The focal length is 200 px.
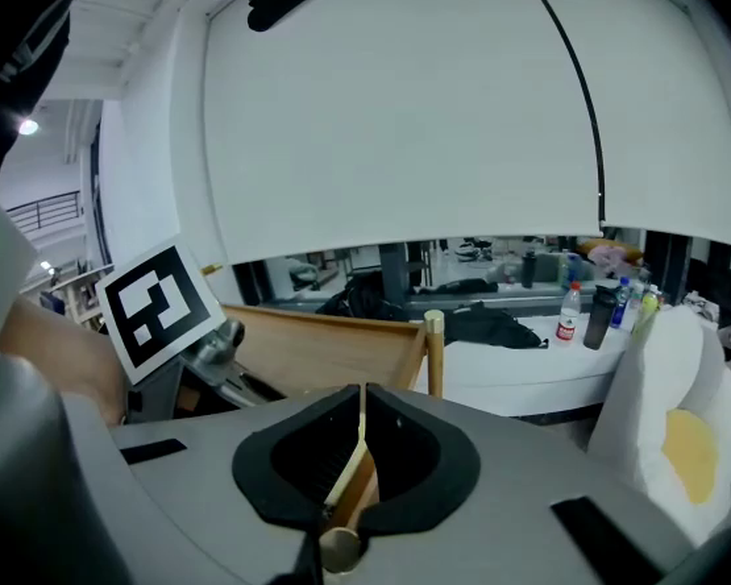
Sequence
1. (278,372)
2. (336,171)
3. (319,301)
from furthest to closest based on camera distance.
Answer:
(319,301)
(336,171)
(278,372)

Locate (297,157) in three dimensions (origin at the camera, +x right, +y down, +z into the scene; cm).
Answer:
(-26.4, -52.6, 66.5)

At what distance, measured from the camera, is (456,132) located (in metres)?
0.50

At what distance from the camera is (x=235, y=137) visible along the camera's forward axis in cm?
69.5

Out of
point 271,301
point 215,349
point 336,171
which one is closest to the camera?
point 215,349

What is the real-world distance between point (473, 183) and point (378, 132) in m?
0.36

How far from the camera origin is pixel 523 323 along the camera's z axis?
68.9 centimetres

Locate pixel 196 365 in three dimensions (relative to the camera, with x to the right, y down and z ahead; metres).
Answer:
(-0.093, 0.041, 0.087)

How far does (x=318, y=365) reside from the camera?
0.26 meters

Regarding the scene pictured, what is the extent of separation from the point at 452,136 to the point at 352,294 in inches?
27.05

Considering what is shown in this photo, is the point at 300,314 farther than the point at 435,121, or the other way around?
the point at 435,121

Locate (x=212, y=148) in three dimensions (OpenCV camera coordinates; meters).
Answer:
(-0.792, -0.752, 0.745)

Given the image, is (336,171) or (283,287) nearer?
(336,171)

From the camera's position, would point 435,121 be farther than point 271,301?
No

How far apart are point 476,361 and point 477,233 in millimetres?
415

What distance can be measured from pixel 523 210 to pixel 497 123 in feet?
0.97

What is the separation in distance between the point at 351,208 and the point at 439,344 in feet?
1.94

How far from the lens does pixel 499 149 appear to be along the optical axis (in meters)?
0.48

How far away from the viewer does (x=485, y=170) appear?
523 mm

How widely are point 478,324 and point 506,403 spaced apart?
287 mm

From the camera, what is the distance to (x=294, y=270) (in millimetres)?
1710

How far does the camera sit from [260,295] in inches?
48.55

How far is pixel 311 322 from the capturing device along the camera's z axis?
0.38 meters
